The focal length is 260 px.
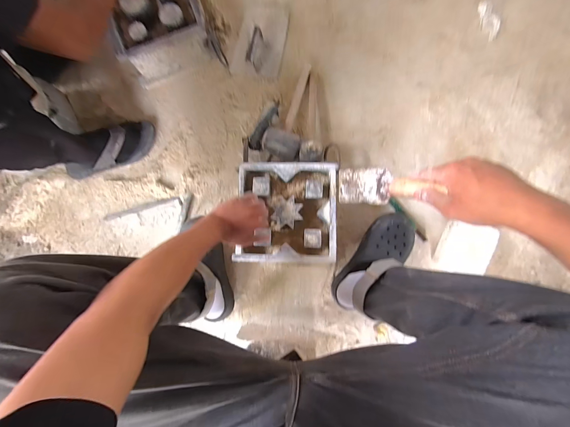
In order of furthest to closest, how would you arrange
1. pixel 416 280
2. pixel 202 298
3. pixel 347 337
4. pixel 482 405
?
pixel 347 337
pixel 202 298
pixel 416 280
pixel 482 405

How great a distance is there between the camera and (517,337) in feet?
0.93

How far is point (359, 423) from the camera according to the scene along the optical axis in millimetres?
328

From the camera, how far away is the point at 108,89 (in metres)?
0.81

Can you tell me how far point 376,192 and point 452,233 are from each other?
297 millimetres

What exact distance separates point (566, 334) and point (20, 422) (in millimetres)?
452

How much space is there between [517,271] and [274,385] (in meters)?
0.69

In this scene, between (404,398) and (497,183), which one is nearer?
(497,183)

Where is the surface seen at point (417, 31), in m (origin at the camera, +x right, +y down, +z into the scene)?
(0.395, -0.544, 0.787)

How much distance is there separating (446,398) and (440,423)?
2.8 cm

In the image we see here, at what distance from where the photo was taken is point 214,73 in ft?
2.56

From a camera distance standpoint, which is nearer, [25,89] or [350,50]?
[25,89]

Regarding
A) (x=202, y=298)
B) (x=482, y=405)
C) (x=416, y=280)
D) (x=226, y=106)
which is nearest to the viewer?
(x=482, y=405)

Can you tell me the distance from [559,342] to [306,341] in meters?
0.45

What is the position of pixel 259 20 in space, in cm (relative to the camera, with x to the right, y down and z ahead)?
(-7.5, -57.6, 78.5)

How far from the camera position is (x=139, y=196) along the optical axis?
2.498 feet

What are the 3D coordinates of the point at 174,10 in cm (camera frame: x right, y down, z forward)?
(-28.5, -52.7, 68.1)

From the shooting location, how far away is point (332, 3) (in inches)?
31.68

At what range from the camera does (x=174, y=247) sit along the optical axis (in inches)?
13.86

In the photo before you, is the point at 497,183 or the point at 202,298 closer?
the point at 497,183

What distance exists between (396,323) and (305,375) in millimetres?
204

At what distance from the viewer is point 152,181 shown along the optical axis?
2.491ft

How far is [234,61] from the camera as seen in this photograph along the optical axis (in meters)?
0.78
